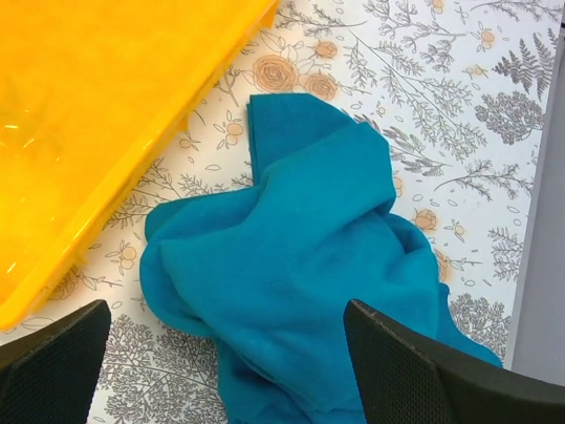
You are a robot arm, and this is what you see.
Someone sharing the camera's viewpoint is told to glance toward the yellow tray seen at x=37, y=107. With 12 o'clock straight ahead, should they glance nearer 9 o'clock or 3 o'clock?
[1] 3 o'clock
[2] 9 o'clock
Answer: 2
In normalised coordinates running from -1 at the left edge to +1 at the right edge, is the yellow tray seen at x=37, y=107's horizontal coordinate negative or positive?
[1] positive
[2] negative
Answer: 2
